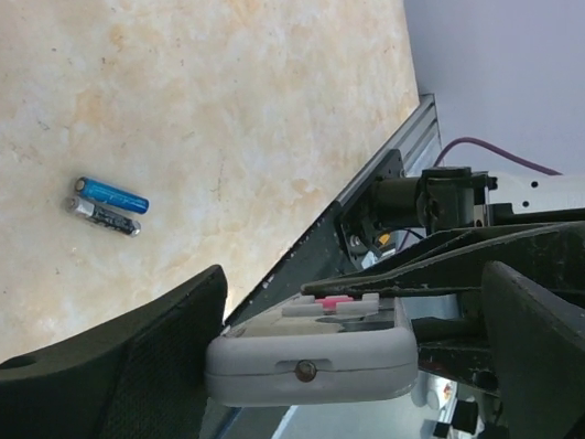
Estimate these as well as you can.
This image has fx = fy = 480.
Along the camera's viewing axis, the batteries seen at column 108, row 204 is 28.5 centimetres out.
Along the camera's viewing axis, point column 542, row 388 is 9.7 centimetres out.
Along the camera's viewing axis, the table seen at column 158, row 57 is 31.8 centimetres out.
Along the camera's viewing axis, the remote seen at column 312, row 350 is 11.5 centimetres out.
